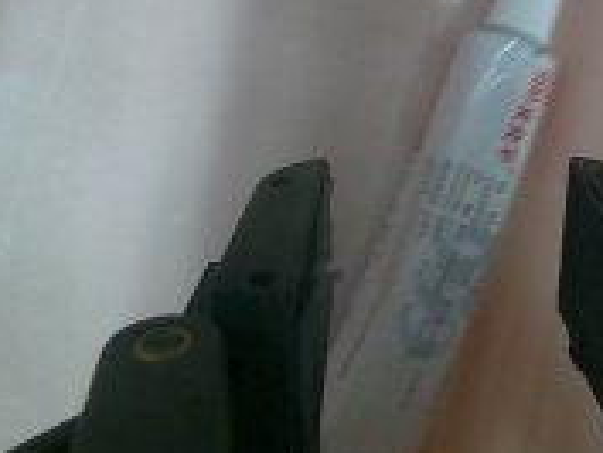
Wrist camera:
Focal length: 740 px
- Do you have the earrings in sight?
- no
- Determine the distance from the small white tube seen at x=458, y=229 to the surface at x=202, y=39. I need it in cm. Tell me briefly. Don't guess: give "n/a" if it isn't shown.
- The distance is about 7.0 cm.
